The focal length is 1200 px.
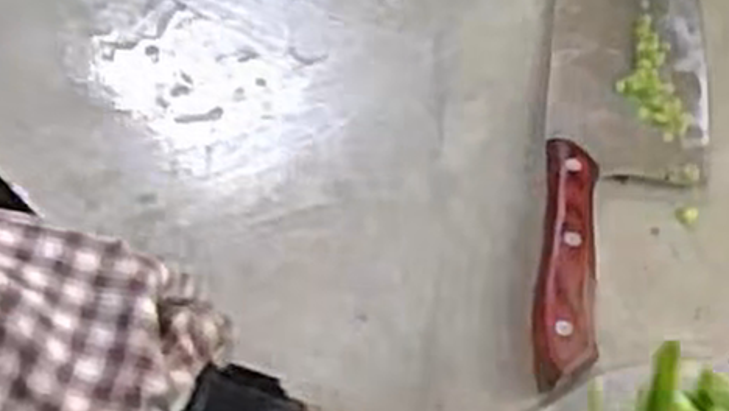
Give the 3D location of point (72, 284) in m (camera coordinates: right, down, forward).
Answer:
(-0.083, 0.022, 0.365)

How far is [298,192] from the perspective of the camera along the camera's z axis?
0.556 meters

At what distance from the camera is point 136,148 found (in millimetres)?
573

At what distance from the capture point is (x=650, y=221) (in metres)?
0.543

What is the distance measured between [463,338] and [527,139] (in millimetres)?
108

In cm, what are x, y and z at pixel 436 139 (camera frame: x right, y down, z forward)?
(3.4, -3.1, 56.8)

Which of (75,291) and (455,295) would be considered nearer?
(75,291)

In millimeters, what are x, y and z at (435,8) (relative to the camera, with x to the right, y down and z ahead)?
(36, -100, 609)

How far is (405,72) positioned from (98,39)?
0.489 feet

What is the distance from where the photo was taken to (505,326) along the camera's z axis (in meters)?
0.508

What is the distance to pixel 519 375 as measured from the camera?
49.6 centimetres

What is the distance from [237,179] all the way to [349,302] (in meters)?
0.083

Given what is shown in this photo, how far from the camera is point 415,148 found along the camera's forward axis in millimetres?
564

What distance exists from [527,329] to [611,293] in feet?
0.153

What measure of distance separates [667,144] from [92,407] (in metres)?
0.311

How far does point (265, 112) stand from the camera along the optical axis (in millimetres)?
582

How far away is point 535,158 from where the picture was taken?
55.3 centimetres

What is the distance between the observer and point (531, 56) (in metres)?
0.590

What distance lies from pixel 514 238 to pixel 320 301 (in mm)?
88
